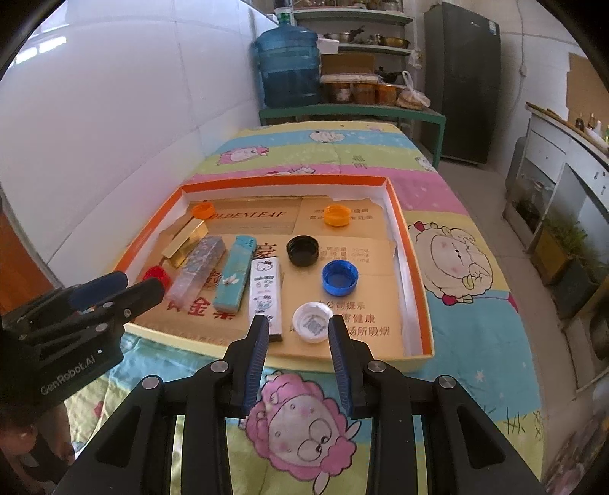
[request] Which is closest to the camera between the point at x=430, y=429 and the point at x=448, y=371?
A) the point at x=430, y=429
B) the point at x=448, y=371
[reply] A) the point at x=430, y=429
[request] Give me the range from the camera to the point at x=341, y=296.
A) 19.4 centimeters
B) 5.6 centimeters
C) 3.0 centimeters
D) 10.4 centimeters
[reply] A) 19.4 centimeters
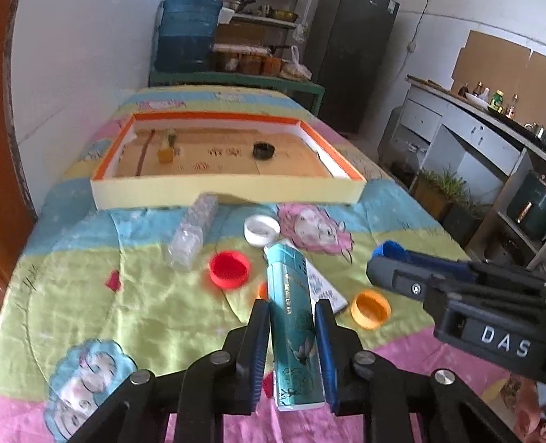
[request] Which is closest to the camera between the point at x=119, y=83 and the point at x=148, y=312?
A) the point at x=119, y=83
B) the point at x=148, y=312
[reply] B) the point at x=148, y=312
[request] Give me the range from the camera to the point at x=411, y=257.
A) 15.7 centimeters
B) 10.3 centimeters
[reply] A) 15.7 centimeters
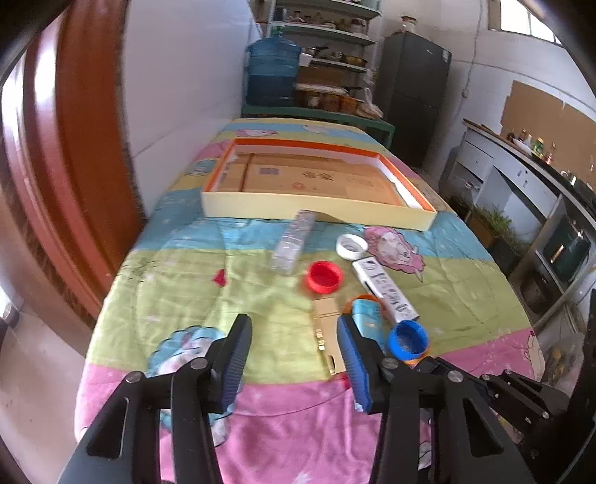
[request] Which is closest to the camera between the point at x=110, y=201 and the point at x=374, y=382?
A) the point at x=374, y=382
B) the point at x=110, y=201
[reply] A) the point at x=374, y=382
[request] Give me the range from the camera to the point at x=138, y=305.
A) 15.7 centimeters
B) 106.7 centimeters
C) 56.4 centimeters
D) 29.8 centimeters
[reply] A) 15.7 centimeters
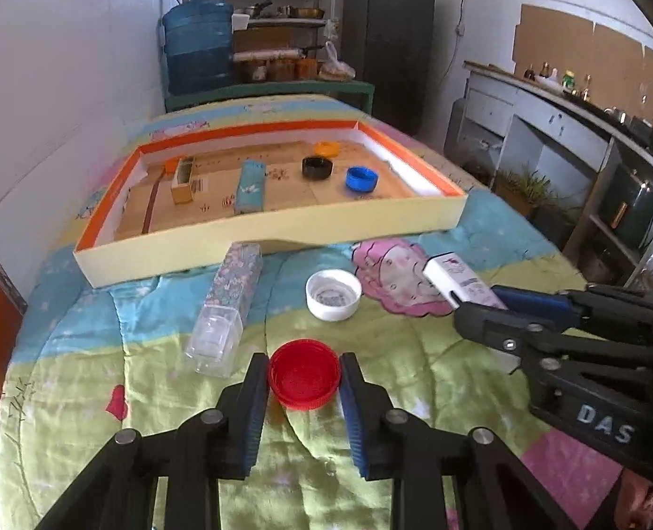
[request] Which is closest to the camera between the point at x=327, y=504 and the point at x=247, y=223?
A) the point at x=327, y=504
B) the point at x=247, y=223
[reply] A) the point at x=327, y=504
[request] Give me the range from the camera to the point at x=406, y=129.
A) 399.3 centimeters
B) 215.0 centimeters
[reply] B) 215.0 centimeters
